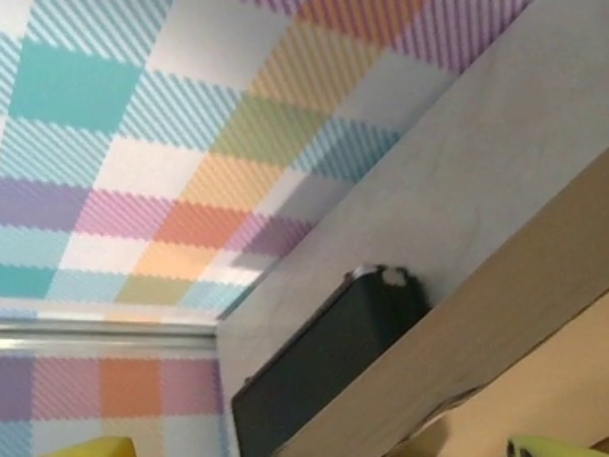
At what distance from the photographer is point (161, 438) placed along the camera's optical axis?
885 millimetres

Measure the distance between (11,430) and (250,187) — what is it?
18.12 inches

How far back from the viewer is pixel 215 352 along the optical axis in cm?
98.0

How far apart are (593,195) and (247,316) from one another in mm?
698

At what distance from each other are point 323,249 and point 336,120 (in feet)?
0.58

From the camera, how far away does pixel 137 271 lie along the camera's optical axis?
781mm

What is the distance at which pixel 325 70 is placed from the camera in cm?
52.4

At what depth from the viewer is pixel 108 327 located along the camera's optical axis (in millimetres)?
902

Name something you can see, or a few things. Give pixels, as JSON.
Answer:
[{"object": "cardboard", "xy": [603, 295]}]

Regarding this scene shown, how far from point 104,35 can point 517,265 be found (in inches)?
14.13

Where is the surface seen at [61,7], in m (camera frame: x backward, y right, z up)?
(-0.428, -0.167, 0.152)

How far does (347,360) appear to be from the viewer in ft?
1.74

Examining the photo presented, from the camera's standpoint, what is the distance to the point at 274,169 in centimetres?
63.6

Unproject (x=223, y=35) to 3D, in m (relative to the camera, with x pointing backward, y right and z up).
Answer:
(-0.474, -0.061, 0.146)

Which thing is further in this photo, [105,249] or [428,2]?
[105,249]

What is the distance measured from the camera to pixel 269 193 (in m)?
0.67

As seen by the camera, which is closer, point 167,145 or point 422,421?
point 422,421

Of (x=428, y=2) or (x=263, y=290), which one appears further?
(x=263, y=290)
